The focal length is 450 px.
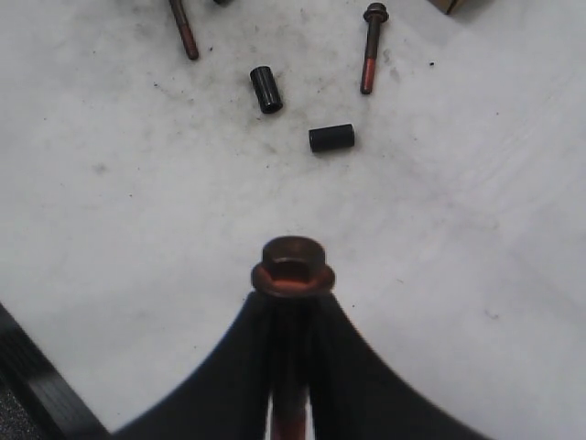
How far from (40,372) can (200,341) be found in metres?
0.118

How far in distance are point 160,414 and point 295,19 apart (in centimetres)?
37.1

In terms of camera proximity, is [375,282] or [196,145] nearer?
[375,282]

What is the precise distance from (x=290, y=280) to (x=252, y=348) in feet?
0.085

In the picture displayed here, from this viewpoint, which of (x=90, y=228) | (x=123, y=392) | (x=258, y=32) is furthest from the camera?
(x=258, y=32)

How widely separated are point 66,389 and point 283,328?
294mm

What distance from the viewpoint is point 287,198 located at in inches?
13.90

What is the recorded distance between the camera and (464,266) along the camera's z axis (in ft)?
1.103

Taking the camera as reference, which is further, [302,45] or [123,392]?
[302,45]

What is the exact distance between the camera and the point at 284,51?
38.0cm

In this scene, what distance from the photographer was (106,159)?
0.366 meters

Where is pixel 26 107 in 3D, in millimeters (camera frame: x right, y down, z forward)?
(-224, -78, 379)

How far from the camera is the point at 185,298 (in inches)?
13.34

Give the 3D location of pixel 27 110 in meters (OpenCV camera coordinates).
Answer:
(-0.223, -0.075, 0.378)

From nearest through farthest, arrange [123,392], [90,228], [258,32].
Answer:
[123,392] → [90,228] → [258,32]

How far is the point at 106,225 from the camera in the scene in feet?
1.160

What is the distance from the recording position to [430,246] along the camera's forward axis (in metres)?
0.340

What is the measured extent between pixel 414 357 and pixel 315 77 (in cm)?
23.0

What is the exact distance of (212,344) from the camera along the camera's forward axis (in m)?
0.331

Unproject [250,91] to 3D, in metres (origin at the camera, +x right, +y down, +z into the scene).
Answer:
(-0.037, -0.091, 0.374)

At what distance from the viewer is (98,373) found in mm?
330

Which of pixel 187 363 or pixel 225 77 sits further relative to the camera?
pixel 225 77

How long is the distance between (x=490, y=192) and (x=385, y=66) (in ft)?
0.433
